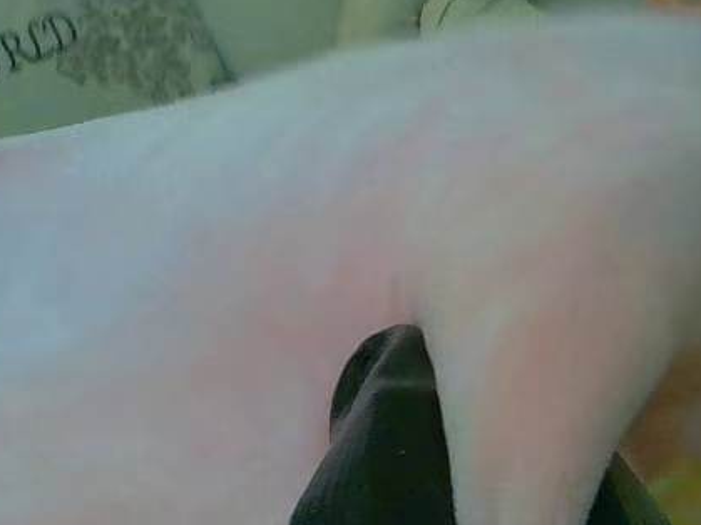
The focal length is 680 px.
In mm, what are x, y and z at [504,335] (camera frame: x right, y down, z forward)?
(15, 7, 66)

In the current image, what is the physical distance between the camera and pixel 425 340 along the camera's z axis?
71mm

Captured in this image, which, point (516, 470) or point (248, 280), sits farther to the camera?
point (248, 280)

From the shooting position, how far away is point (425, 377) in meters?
0.07

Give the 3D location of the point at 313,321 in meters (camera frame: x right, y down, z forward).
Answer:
(-0.006, 0.010, 0.114)

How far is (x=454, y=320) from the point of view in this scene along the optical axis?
7.0 centimetres

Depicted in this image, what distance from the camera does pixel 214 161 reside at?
148 mm

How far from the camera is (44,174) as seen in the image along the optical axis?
0.17 metres

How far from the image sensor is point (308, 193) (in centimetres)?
13.0

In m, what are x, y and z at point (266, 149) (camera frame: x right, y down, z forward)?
(-0.017, -0.023, 0.142)

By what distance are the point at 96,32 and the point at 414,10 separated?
0.58 meters

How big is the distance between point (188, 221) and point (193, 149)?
1.8cm

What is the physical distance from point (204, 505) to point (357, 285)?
1.60 inches

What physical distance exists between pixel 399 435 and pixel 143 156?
0.12m

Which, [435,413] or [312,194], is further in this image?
[312,194]

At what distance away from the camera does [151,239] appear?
0.488ft

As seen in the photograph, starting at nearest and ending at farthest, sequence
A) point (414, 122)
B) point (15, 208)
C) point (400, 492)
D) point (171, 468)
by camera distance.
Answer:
point (400, 492) < point (171, 468) < point (414, 122) < point (15, 208)

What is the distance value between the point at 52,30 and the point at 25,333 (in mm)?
1168

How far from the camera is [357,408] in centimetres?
6.8

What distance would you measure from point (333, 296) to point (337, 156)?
31 millimetres

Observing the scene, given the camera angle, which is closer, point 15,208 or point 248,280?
point 248,280

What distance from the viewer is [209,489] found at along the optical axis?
9.6cm

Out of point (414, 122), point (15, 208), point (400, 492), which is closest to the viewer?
point (400, 492)
